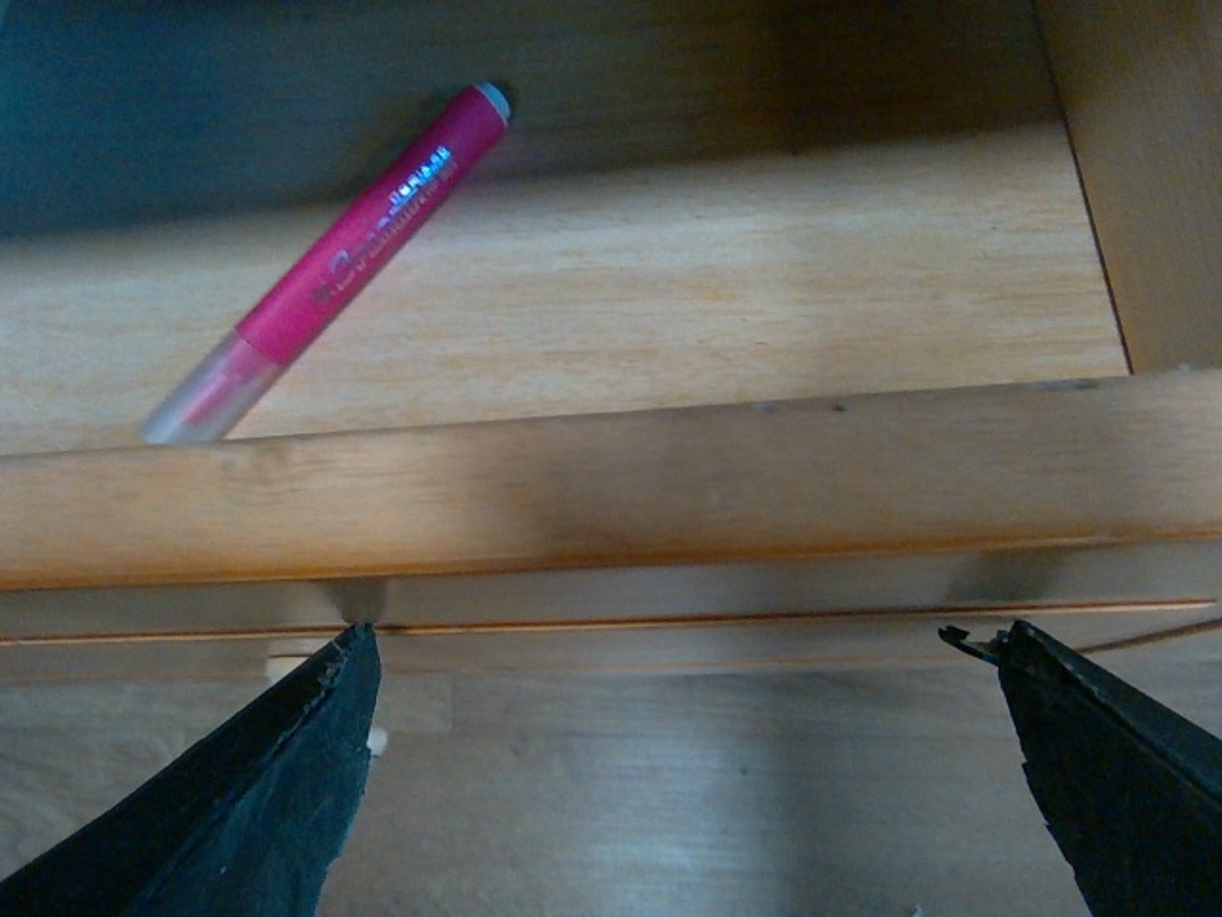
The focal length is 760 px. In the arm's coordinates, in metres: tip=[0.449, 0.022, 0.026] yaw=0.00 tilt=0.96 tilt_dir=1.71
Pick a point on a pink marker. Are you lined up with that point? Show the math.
Pink marker: pixel (337, 266)
Where the gripper would land if it went straight down: (671, 638)
Gap right in the picture ≈ -0.089 m
Gap up in the picture ≈ 0.106 m
Picture right, in the arm's axes = (cos(yaw), sin(yaw)) = (cos(0.00), sin(0.00)) = (1.000, 0.000)
Picture up, in the arm's axes = (-sin(yaw), cos(yaw)) = (0.000, 1.000)
Move = gap right × picture right + gap up × picture up = -0.089 × (1.000, 0.000) + 0.106 × (0.000, 1.000) = (-0.089, 0.106) m
New position = tip + move = (0.449, 0.022) + (-0.089, 0.106) = (0.360, 0.128) m
Distance to move = √((-0.089)² + 0.106²) = 0.138 m
Lined up (within 0.02 m)? 0.138 ≥ 0.02, so no
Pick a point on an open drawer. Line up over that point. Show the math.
Open drawer: pixel (573, 499)
Where the gripper would land if it went straight down: (671, 638)
Gap right in the picture ≈ -0.005 m
Gap up in the picture ≈ 0.006 m
Picture right, in the arm's axes = (cos(yaw), sin(yaw)) = (cos(0.00), sin(0.00)) = (1.000, 0.000)
Picture up, in the arm's axes = (-sin(yaw), cos(yaw)) = (0.000, 1.000)
Move = gap right × picture right + gap up × picture up = -0.005 × (1.000, 0.000) + 0.006 × (0.000, 1.000) = (-0.005, 0.006) m
New position = tip + move = (0.449, 0.022) + (-0.005, 0.006) = (0.444, 0.028) m
Distance to move = √((-0.005)² + 0.006²) = 0.008 m
Lined up to begin with (within 0.02 m)? 0.008 < 0.02, so yes
